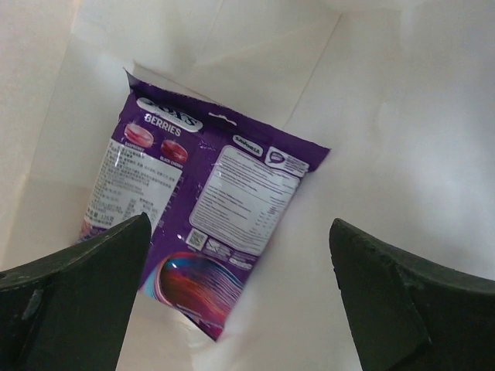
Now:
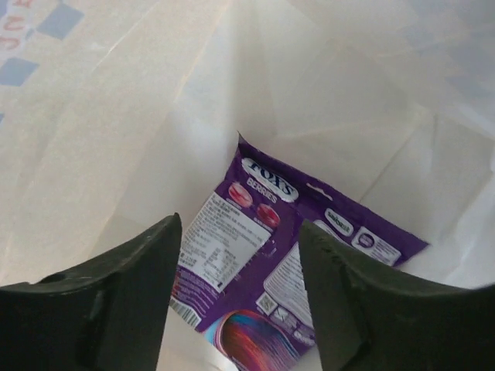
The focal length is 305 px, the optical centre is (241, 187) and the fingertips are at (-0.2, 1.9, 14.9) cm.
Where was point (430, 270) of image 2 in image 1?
[343, 175]
